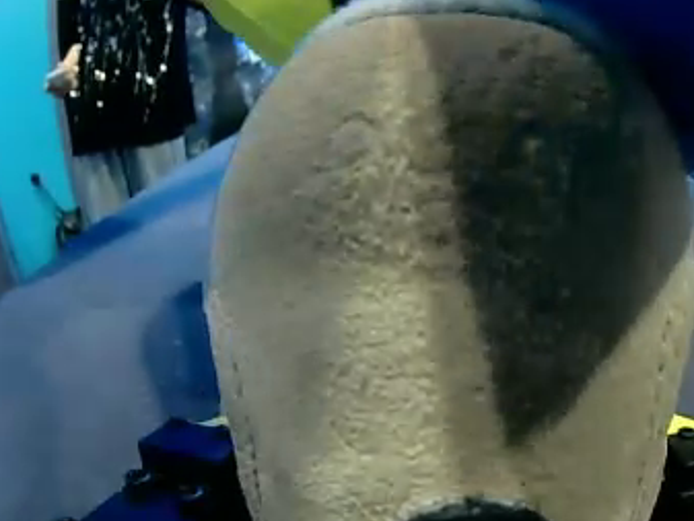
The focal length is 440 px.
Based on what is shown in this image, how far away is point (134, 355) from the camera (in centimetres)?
20.9

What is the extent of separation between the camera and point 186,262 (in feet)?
0.99

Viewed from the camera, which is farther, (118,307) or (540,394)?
(118,307)

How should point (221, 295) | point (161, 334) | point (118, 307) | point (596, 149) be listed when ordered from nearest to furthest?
point (596, 149) < point (221, 295) < point (161, 334) < point (118, 307)

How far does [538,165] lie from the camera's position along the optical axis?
4.6 cm

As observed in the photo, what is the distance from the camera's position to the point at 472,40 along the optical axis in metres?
0.05

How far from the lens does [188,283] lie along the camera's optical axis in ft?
0.90

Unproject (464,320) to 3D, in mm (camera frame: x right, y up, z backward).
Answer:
(13, -7, -48)

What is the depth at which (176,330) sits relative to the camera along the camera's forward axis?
226 mm

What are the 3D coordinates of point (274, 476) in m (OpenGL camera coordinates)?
(-0.013, -0.032, -0.060)

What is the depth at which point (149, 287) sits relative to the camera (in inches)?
10.86

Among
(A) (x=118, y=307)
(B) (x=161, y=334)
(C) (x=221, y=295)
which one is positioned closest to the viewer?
(C) (x=221, y=295)

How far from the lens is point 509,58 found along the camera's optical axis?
46 millimetres

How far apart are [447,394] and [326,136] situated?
0.04 metres

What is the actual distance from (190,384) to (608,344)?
0.18 m

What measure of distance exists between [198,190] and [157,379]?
1.056 feet

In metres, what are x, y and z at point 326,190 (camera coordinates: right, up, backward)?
(-0.003, 0.009, -0.053)

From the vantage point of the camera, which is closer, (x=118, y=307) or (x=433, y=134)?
(x=433, y=134)

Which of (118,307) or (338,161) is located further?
(118,307)

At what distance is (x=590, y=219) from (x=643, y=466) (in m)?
0.04

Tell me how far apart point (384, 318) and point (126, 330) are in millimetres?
228

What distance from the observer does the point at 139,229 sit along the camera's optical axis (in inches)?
15.25

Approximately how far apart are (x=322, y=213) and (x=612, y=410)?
4.6 centimetres
